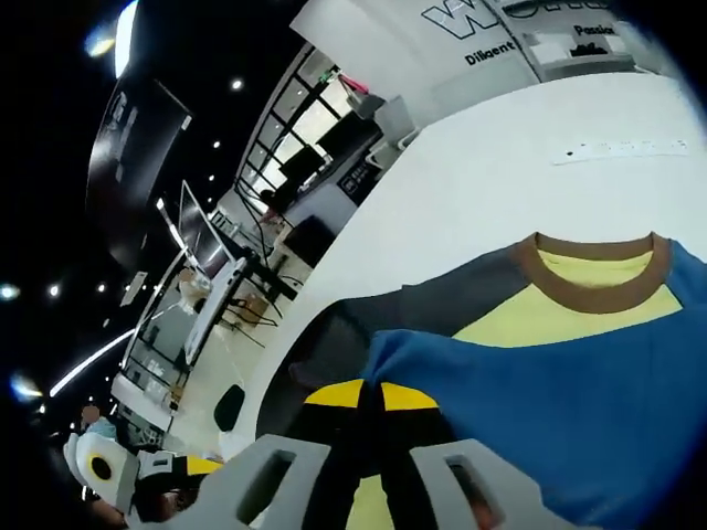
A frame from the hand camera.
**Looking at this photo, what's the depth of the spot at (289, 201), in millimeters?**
About 2522 millimeters.

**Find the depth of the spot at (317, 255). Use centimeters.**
About 253.1 centimeters.

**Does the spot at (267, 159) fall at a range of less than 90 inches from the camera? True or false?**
False.

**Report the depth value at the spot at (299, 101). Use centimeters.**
About 289.1 centimeters.

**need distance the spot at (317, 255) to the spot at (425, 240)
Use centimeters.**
About 233.4 centimeters.

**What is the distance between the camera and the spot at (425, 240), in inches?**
About 11.3 inches.

